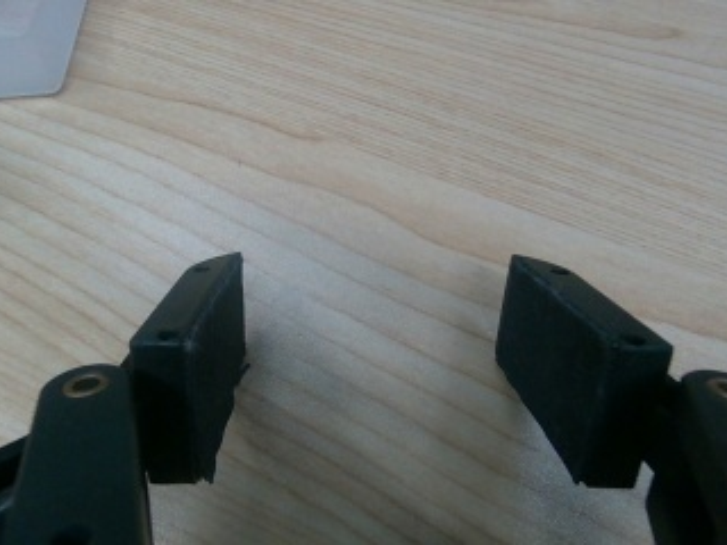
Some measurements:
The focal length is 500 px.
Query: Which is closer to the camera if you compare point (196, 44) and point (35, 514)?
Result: point (35, 514)
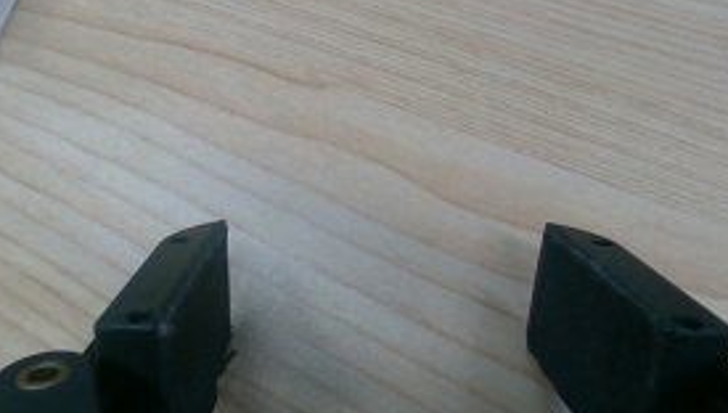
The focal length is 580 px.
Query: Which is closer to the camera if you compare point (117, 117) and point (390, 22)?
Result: point (117, 117)
